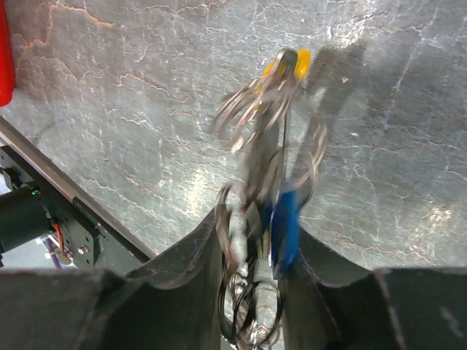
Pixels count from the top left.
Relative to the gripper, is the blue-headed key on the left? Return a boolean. false
